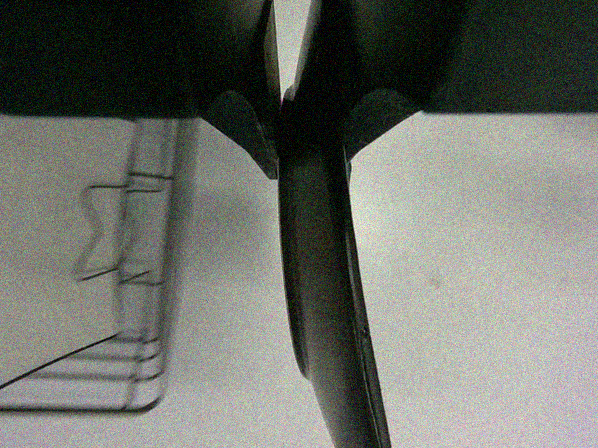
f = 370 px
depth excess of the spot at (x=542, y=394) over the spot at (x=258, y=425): 8.1cm
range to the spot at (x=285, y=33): 39.1cm
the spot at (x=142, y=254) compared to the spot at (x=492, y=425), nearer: the spot at (x=142, y=254)
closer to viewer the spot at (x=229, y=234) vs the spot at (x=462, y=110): the spot at (x=462, y=110)
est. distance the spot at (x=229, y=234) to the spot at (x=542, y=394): 49.6cm
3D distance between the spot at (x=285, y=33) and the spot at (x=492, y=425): 57.4cm
